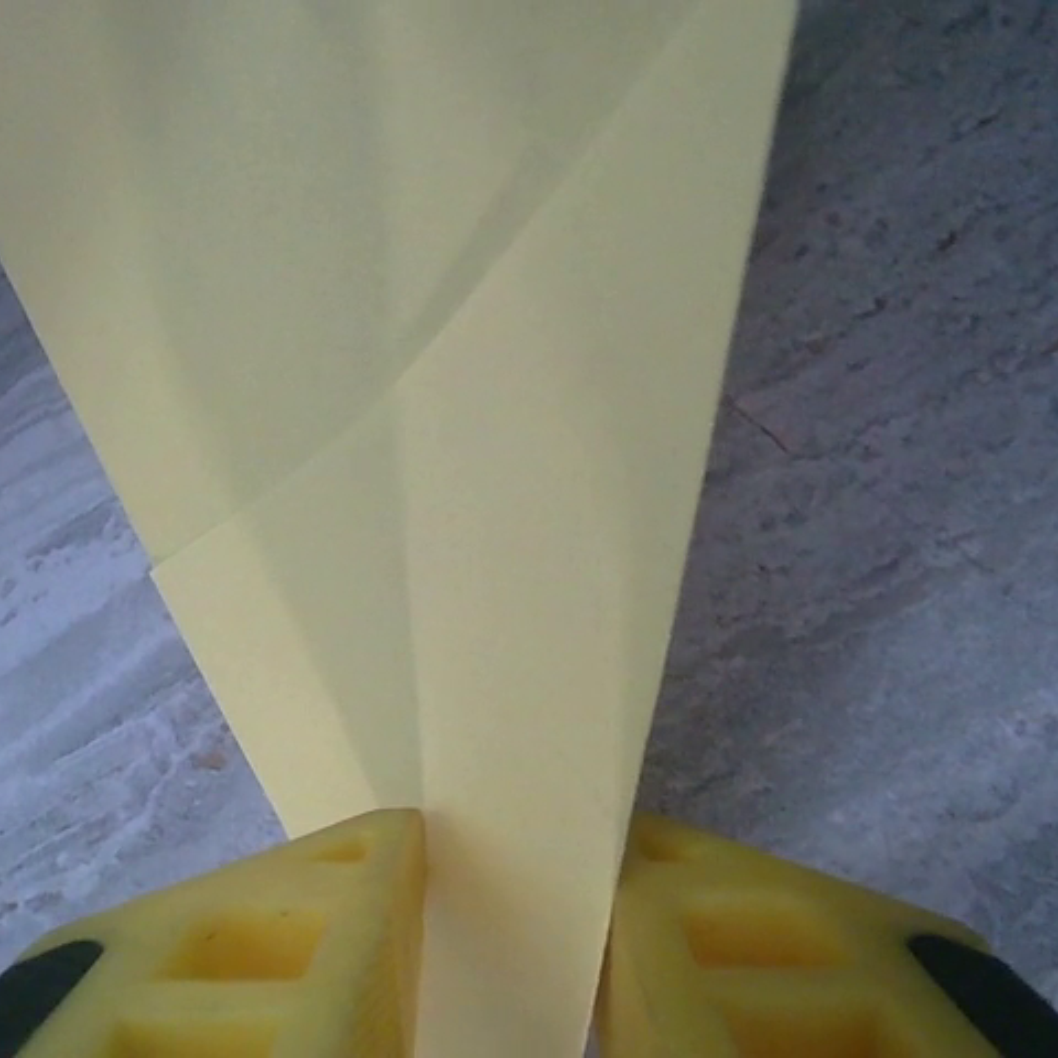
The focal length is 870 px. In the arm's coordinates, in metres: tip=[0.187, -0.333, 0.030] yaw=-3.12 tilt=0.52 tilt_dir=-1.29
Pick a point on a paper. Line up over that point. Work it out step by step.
Paper: at (375, 276)
Going straight down, the gripper lands at: (499, 855)
Error right in the picture: about -0.016 m
Error up in the picture: about 0.066 m
Picture right, in the arm's axes = (cos(yaw), sin(yaw)) = (cos(-3.12), sin(-3.12)) = (-1.000, -0.022)
Picture up, in the arm's axes = (-sin(yaw), cos(yaw)) = (0.022, -1.000)
Move = error right * picture right + error up * picture up = -0.016 * (-1.000, -0.022) + 0.066 * (0.022, -1.000) = (0.017, -0.066) m
New position = tip + move = (0.187, -0.333) + (0.017, -0.066) = (0.204, -0.399) m
Length of the move = sqrt(0.017^2 + (-0.066)^2) = 0.068 m
Lined up already (within 0.02 m)? 0.068 >= 0.02, so no
